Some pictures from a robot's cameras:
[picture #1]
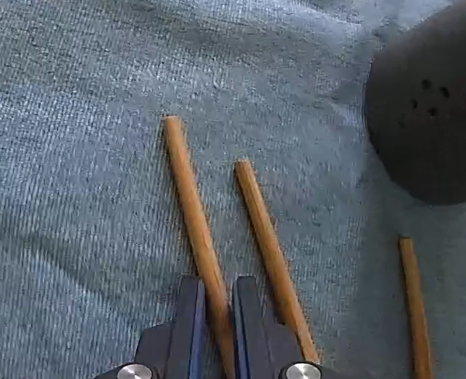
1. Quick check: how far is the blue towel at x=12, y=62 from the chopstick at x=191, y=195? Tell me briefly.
2.8 in or so.
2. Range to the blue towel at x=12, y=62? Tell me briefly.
Around 4.7 in.
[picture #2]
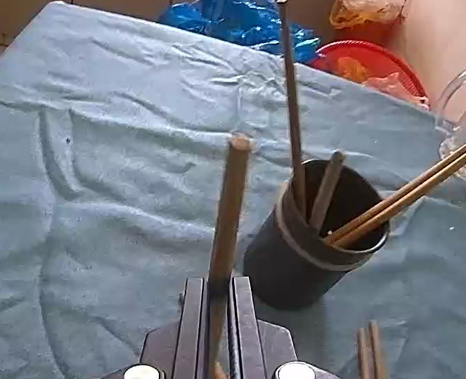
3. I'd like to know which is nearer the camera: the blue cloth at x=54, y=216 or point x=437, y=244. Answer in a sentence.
Pretty sure it's the blue cloth at x=54, y=216.
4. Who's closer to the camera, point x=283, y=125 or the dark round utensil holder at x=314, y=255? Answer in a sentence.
The dark round utensil holder at x=314, y=255 is in front.
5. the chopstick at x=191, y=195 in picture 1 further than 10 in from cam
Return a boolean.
false
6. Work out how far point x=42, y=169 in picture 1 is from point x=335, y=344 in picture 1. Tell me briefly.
About 4.4 in apart.
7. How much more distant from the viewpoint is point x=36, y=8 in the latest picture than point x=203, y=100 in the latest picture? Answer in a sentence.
Point x=36, y=8 in the latest picture is farther by 37.0 in.
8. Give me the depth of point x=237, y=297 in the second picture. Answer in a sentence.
It's about 4.3 in away.
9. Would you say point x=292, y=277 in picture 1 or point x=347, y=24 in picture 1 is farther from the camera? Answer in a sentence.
Point x=347, y=24 in picture 1 is farther.
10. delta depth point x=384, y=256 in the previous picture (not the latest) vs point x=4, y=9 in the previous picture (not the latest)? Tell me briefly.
Roughly 1.4 in farther from the camera.
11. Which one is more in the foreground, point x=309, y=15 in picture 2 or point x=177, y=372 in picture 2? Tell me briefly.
Going with point x=177, y=372 in picture 2.
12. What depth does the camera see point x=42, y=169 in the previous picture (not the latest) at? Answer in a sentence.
I'd estimate 4.6 in.
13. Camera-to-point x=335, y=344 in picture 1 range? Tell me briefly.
5.6 in, roughly.
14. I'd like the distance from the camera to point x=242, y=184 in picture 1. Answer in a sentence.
The depth is 5.4 in.
